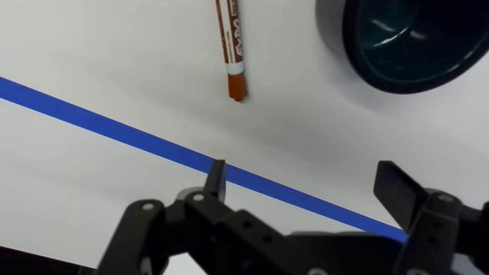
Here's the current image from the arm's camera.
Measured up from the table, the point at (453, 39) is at 7 cm.
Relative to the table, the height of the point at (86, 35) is 0 cm.
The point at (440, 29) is 5 cm above the table.
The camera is 27 cm above the table.
